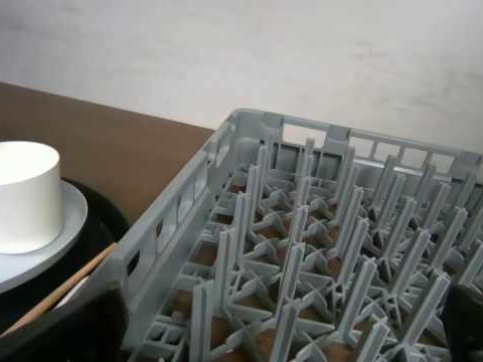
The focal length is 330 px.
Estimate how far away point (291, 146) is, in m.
0.49
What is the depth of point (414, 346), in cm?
26.5
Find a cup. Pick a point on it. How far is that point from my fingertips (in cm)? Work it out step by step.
Where the fingertips would meet: pixel (280, 300), depth ≈ 9.5 cm
Cup: pixel (12, 196), depth ≈ 25.3 cm
Ahead = object depth - fingertip depth = 25.3 - 9.5 = 15.8 cm
Right of the fingertips ≈ -21.0 cm
Down from the fingertips ≈ -2.2 cm
Total distance = √(ahead² + right² + down²) = √(15.8² + (-21.0)² + (-2.2)²) = 26.4 cm
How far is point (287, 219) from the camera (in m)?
0.40
